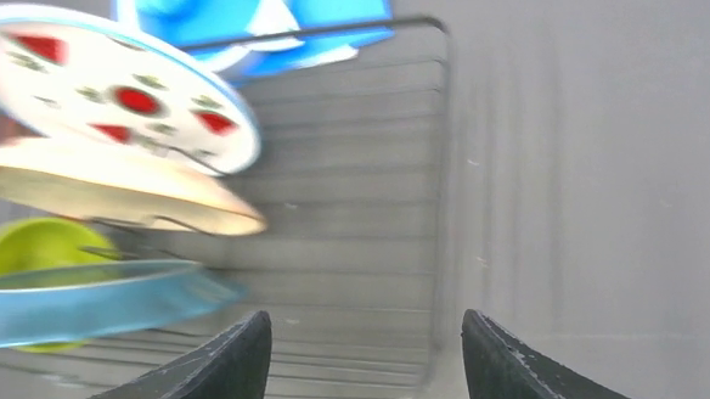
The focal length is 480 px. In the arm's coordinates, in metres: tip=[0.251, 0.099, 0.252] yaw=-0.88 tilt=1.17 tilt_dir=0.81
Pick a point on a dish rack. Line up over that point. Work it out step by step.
Dish rack: pixel (347, 180)
Going straight down, the gripper lands at: (458, 363)
Offset right in the image ≈ -0.091 m
Offset up in the image ≈ 0.162 m
Image right, in the arm's axes = (cos(yaw), sin(yaw)) = (cos(-0.88), sin(-0.88)) = (0.637, -0.771)
Image up, in the arm's axes = (-sin(yaw), cos(yaw)) = (0.771, 0.637)
Move = offset right × image right + offset up × image up = -0.091 × (0.637, -0.771) + 0.162 × (0.771, 0.637) = (0.067, 0.173) m
Target = tip + move = (0.251, 0.099) + (0.067, 0.173) = (0.318, 0.272) m
Distance to move = √(0.067² + 0.173²) = 0.186 m
Lined up before the move (within 0.02 m)? 0.186 ≥ 0.02, so no
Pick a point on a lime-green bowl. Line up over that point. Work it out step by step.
Lime-green bowl: pixel (31, 243)
Going straight down, the gripper lands at: (458, 363)
Offset right in the image ≈ -0.340 m
Offset up in the image ≈ 0.097 m
Image right, in the arm's axes = (cos(yaw), sin(yaw)) = (cos(-0.88), sin(-0.88)) = (0.637, -0.771)
Image up, in the arm's axes = (-sin(yaw), cos(yaw)) = (0.771, 0.637)
Move = offset right × image right + offset up × image up = -0.340 × (0.637, -0.771) + 0.097 × (0.771, 0.637) = (-0.142, 0.324) m
Target = tip + move = (0.251, 0.099) + (-0.142, 0.324) = (0.109, 0.423) m
Distance to move = √((-0.142)² + 0.324²) = 0.354 m
Lined up before the move (within 0.02 m)? 0.354 ≥ 0.02, so no
